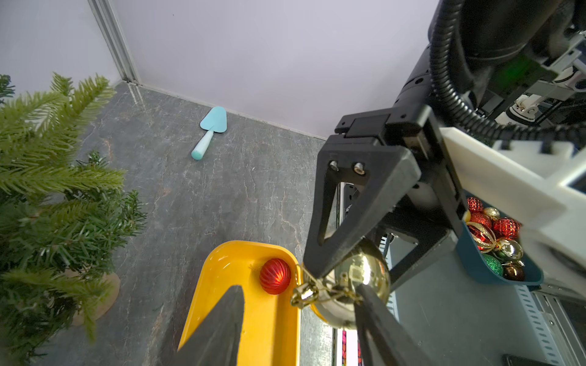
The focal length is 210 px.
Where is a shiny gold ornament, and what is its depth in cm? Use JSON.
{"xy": [328, 294], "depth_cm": 11.4}
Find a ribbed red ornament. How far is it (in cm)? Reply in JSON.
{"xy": [505, 226], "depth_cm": 52.9}
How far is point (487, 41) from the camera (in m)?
0.100
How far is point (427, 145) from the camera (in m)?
0.109
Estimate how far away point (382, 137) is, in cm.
11.1
